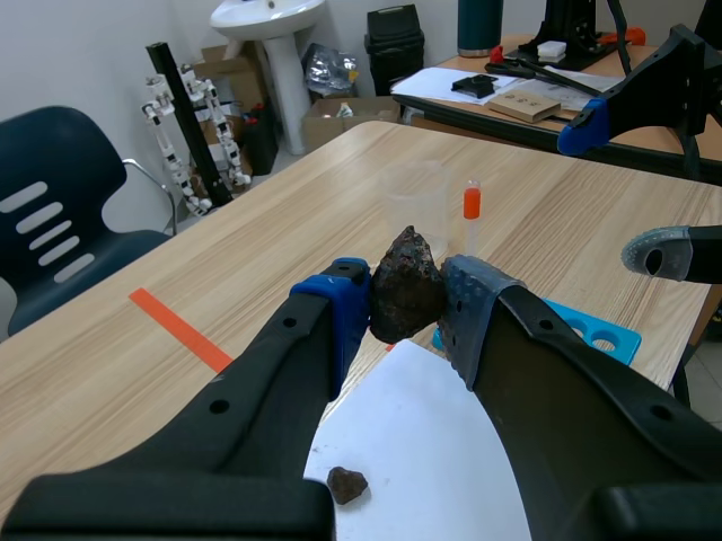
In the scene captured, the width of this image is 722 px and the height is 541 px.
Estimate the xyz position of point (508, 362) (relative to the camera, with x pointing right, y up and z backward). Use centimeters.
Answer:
(3.3, -1.9, -10.1)

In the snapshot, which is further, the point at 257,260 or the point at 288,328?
the point at 257,260

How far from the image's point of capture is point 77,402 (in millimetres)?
421

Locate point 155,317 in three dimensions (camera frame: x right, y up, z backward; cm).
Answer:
(-23.7, -4.4, -50.0)

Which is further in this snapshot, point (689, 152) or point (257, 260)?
point (689, 152)

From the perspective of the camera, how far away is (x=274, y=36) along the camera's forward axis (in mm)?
1980

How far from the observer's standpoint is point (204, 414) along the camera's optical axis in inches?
2.86

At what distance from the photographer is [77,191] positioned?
3.388ft

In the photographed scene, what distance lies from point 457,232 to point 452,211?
5.0cm

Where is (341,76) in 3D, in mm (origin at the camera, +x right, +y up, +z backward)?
(-124, 1062, -2312)

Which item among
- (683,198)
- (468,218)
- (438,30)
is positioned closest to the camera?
(468,218)

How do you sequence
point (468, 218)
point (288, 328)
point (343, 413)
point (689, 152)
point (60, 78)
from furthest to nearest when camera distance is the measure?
point (60, 78)
point (689, 152)
point (343, 413)
point (468, 218)
point (288, 328)

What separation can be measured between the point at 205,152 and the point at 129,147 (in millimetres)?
307

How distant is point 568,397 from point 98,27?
199.7cm

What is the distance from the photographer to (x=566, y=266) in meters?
0.473

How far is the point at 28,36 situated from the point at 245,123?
97.2 centimetres

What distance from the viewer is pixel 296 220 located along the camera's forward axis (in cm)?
61.3

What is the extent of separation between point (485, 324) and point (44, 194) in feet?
3.796

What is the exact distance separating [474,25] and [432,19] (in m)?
1.295

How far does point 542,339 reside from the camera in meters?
0.090

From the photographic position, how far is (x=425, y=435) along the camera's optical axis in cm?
35.0

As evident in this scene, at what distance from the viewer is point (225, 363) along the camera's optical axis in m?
0.435

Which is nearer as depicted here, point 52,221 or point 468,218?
point 468,218
